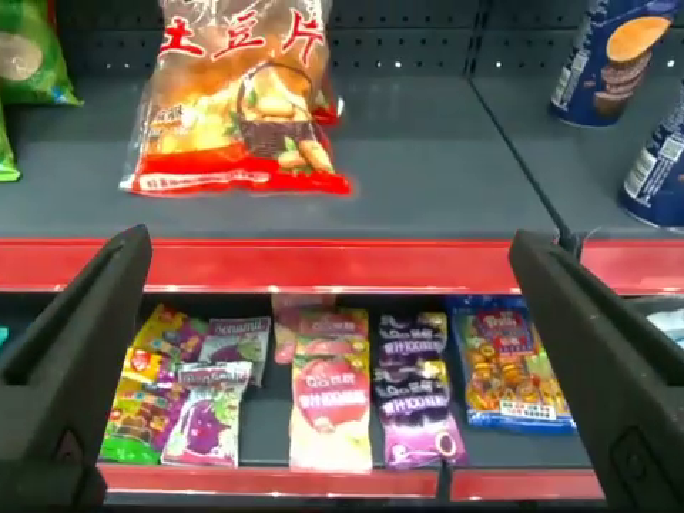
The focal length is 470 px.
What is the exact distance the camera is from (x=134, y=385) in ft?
2.14

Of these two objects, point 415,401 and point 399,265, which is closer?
point 399,265

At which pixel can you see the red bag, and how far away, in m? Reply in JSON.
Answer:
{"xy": [235, 106], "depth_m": 0.352}

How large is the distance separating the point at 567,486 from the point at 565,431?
70 mm

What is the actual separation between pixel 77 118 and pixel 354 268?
33.4 cm

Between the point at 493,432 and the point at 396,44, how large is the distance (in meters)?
0.52

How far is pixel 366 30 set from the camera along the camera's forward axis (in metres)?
0.53

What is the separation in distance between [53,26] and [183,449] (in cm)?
52.2

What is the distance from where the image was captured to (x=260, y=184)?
1.209 feet

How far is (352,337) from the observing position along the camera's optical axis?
2.399 feet

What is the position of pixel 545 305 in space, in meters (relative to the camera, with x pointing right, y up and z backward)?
(0.049, -0.012, -0.120)

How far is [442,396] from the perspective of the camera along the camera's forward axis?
68.1 cm

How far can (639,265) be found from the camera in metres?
0.36

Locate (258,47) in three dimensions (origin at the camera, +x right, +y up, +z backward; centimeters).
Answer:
(-6.4, 16.0, -35.7)

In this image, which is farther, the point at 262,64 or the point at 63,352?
the point at 262,64

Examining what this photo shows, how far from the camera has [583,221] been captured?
0.37 m

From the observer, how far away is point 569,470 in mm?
644

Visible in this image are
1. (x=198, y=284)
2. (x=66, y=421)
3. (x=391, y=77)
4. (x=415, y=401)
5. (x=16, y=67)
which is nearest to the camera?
(x=66, y=421)
